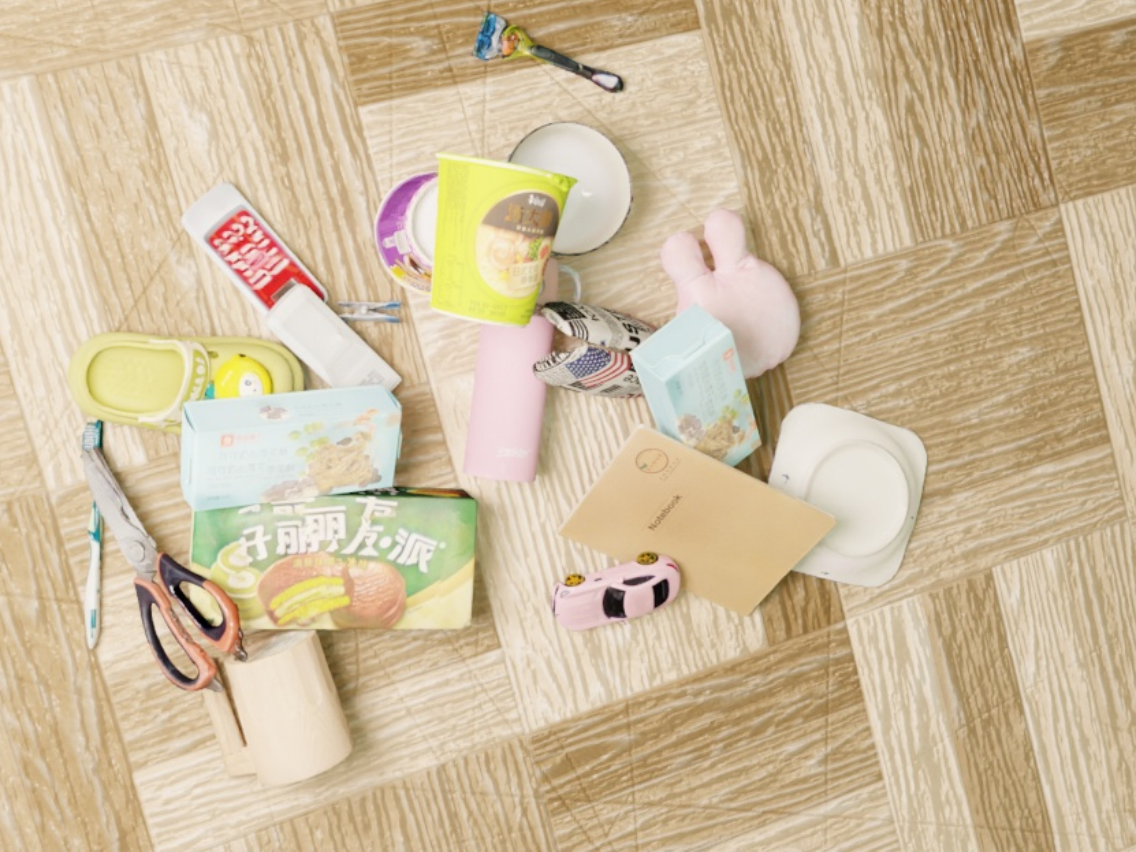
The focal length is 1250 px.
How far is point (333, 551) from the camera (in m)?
1.035
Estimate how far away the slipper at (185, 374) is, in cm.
102.7
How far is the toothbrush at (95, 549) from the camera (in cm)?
104.2
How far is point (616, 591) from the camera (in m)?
1.117
